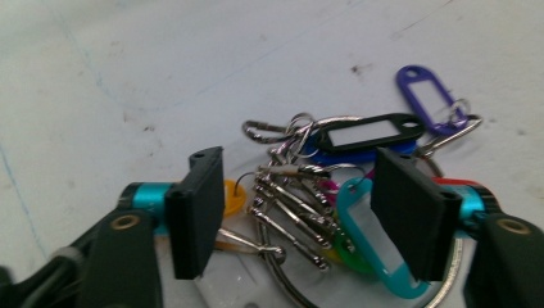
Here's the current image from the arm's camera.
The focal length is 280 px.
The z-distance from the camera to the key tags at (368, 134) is 0.123 m.
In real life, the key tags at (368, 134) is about 0.049 m long.
